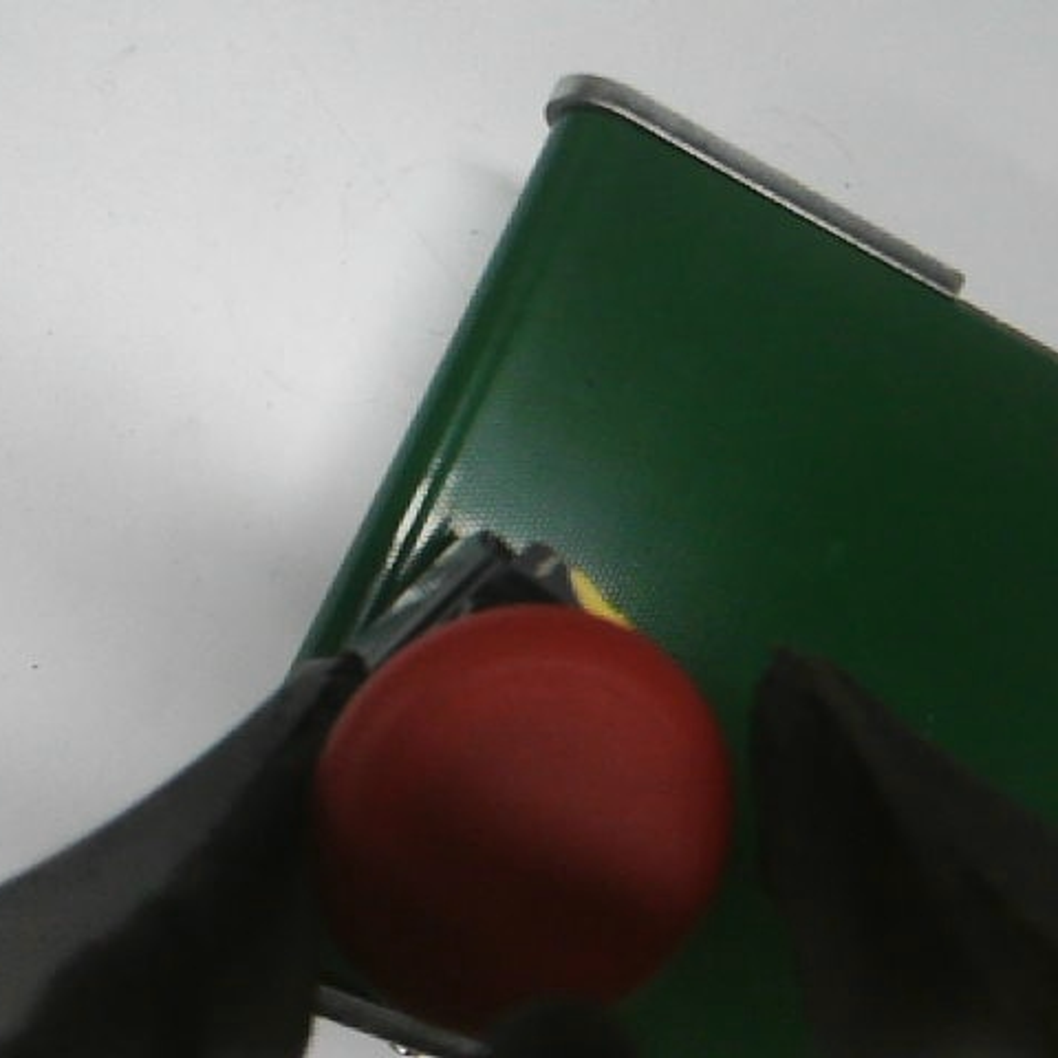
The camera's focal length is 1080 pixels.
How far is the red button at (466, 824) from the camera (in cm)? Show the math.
Physical size ≈ 3.9 cm
Endpoints: (323, 861), (723, 759)
Apparent size = √((723 - 323)² + (861 - 759)²) = 413 px
Distance from the camera = focal length × physical size / apparent size = 1080 × 3.9 / 413 = 10.2 cm
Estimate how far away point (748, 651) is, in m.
0.19
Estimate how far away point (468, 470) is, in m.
0.18
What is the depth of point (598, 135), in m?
0.19
